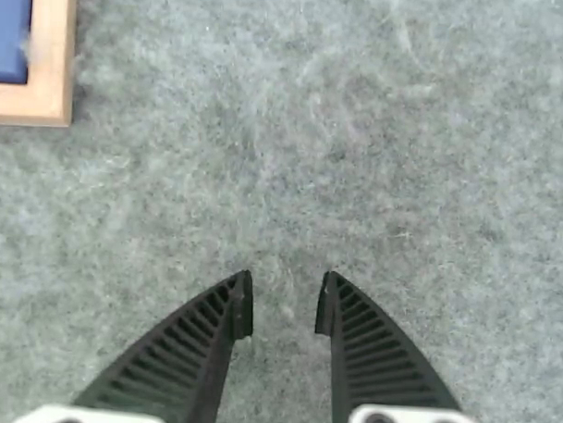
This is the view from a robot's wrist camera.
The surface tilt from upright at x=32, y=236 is 90°.
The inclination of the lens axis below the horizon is 76°.
